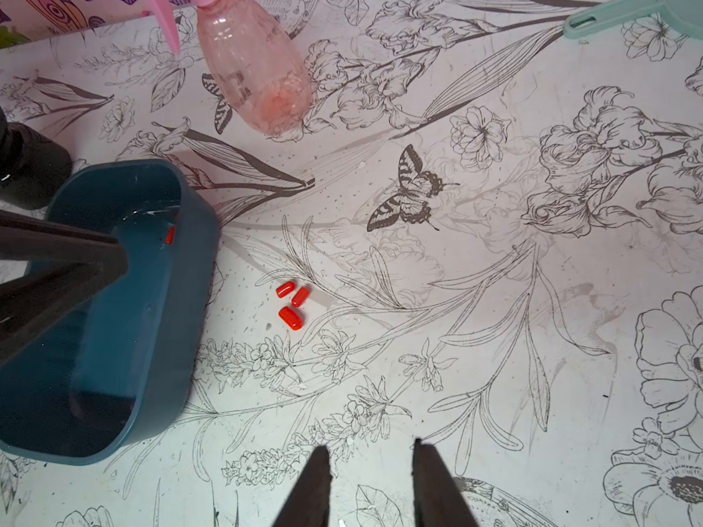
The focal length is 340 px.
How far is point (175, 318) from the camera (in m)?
0.28
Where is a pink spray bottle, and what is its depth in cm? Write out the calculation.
Pixel: (256, 64)
Edges: (209, 69), (284, 31)
Size in pixels = sqrt((284 - 209)**2 + (69 - 31)**2) = 84 px
Real size ~ 7.6 cm
Depth = focal length * real size / size in pixels = 340 * 7.6 / 84 = 30.8 cm
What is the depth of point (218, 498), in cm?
28.6
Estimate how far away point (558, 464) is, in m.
0.24
